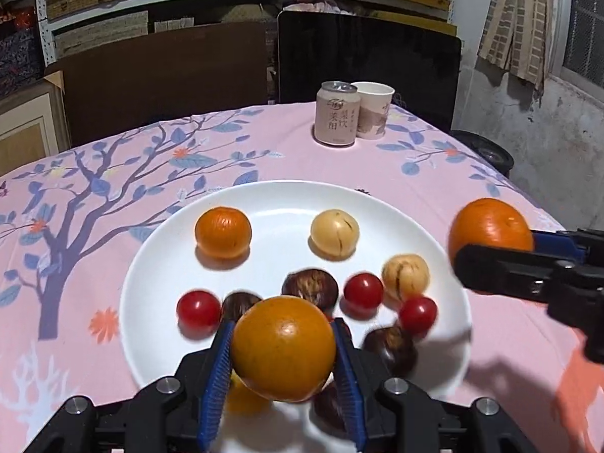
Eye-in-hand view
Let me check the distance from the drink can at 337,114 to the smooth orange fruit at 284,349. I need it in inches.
15.6 inches

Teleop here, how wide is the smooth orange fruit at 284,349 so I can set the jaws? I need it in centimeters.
3.5 centimeters

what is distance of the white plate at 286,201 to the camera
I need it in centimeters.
30.7 centimeters

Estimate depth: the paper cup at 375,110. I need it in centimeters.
43.3 centimeters

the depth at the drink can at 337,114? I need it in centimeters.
40.9 centimeters

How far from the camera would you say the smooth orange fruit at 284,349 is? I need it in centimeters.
9.3 centimeters

